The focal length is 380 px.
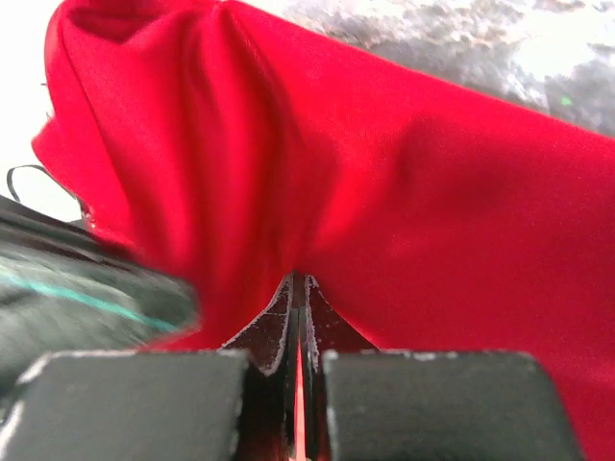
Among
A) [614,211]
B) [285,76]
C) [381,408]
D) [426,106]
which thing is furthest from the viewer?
[285,76]

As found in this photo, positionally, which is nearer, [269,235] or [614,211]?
[614,211]

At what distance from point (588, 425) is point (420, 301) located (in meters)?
0.044

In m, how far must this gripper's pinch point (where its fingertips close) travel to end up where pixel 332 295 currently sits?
0.029

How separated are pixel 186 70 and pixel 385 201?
0.253 feet

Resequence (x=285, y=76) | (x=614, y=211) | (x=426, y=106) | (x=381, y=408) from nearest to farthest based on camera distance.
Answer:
(x=381, y=408), (x=614, y=211), (x=426, y=106), (x=285, y=76)

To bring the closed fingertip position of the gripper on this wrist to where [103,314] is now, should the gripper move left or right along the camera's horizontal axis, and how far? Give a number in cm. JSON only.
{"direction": "left", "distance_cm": 4.6}

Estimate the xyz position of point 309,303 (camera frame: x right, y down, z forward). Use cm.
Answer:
(0.1, 2.2, 11.2)

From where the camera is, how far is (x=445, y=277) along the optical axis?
0.316ft

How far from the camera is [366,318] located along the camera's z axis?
11.5 centimetres

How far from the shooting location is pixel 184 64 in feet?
0.398

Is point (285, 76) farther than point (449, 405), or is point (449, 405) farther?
point (285, 76)

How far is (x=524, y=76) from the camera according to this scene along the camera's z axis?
78 mm

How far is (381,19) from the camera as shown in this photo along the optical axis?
0.327 feet

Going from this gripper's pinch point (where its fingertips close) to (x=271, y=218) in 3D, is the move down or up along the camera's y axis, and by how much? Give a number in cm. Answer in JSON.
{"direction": "up", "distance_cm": 2.5}

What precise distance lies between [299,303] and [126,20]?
117 millimetres

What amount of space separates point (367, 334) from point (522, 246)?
52 mm

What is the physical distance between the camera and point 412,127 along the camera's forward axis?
93 millimetres

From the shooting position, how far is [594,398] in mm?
80

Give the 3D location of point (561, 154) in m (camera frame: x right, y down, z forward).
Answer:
(0.051, -0.015, 0.074)

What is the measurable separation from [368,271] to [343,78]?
0.181 ft

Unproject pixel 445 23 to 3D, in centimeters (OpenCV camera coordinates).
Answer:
(3.3, -4.9, 8.7)

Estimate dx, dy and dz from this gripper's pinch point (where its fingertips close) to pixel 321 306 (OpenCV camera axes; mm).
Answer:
(6, 1, -40)

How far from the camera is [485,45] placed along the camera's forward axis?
3.22 inches

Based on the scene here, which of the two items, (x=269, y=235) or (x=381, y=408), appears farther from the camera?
(x=269, y=235)

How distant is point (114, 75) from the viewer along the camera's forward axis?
0.379 feet

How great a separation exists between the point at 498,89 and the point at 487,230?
3.1 cm
